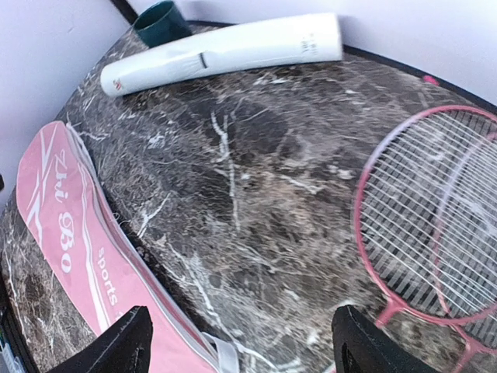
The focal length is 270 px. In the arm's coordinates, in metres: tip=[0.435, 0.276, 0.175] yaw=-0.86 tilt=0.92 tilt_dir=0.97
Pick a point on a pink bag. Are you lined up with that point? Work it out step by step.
Pink bag: pixel (101, 271)
Spot straight below the gripper: (296, 308)
Offset right in the picture ≈ -0.234 m
Offset up in the picture ≈ 0.034 m
Picture right, in the arm's axes = (cos(yaw), sin(yaw)) = (cos(-0.86), sin(-0.86)) = (0.652, -0.758)
Picture up, in the arm's axes = (-sin(yaw), cos(yaw)) = (0.758, 0.652)
Move = offset right × picture right + offset up × picture up = -0.234 × (0.652, -0.758) + 0.034 × (0.758, 0.652) = (-0.127, 0.200) m
Goal = tip + move = (0.435, 0.276) + (-0.127, 0.200) = (0.308, 0.476) m
Distance to move = √((-0.127)² + 0.200²) = 0.237 m
Lined up (within 0.02 m)? 0.237 ≥ 0.02, so no
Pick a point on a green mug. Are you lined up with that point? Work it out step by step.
Green mug: pixel (161, 25)
Spot straight below the gripper: (296, 308)
Offset right in the picture ≈ -0.162 m
Offset up in the picture ≈ 0.403 m
Picture right, in the arm's axes = (cos(yaw), sin(yaw)) = (cos(-0.86), sin(-0.86)) = (0.652, -0.758)
Picture up, in the arm's axes = (-sin(yaw), cos(yaw)) = (0.758, 0.652)
Move = offset right × picture right + offset up × picture up = -0.162 × (0.652, -0.758) + 0.403 × (0.758, 0.652) = (0.200, 0.386) m
Goal = tip + move = (0.435, 0.276) + (0.200, 0.386) = (0.635, 0.662) m
Distance to move = √(0.200² + 0.386²) = 0.435 m
Lined up (within 0.02 m)? 0.435 ≥ 0.02, so no
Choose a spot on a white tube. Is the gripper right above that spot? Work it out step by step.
White tube: pixel (300, 39)
Spot straight below the gripper: (296, 308)
Offset right in the picture ≈ 0.044 m
Offset up in the picture ≈ 0.287 m
Picture right, in the arm's axes = (cos(yaw), sin(yaw)) = (cos(-0.86), sin(-0.86)) = (0.652, -0.758)
Picture up, in the arm's axes = (-sin(yaw), cos(yaw)) = (0.758, 0.652)
Move = offset right × picture right + offset up × picture up = 0.044 × (0.652, -0.758) + 0.287 × (0.758, 0.652) = (0.246, 0.154) m
Goal = tip + move = (0.435, 0.276) + (0.246, 0.154) = (0.681, 0.430) m
Distance to move = √(0.246² + 0.154²) = 0.290 m
Lined up (within 0.02 m)? 0.290 ≥ 0.02, so no
